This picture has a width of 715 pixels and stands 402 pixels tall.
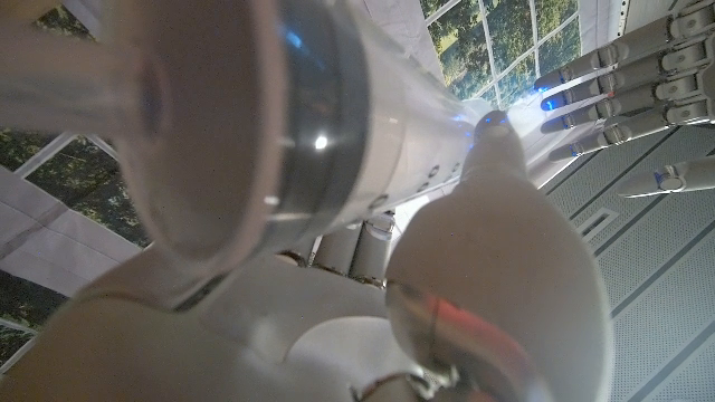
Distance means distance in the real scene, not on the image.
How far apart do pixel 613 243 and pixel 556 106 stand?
5.010ft

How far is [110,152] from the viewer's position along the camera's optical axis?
0.415m

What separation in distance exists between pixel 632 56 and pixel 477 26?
421 mm

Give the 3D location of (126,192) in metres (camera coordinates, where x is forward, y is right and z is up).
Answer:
(0.448, -0.421, 0.029)

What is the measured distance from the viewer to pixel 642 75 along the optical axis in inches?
8.39

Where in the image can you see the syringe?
(336,124)

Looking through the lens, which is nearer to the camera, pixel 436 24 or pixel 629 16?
pixel 436 24

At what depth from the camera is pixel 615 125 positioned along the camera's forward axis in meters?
0.239

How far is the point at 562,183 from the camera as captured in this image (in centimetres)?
150.8

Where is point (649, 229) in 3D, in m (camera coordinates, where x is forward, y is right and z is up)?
(1.275, 1.467, -0.092)

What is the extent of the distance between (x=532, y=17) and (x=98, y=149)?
35.70 inches

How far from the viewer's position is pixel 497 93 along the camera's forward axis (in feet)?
2.092

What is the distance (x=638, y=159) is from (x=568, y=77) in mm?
1800

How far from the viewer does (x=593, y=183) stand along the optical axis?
56.84 inches

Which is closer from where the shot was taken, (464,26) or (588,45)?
(464,26)

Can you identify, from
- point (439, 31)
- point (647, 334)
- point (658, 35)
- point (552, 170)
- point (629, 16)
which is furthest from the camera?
point (647, 334)

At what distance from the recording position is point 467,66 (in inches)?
22.74

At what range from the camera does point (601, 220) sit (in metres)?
1.349
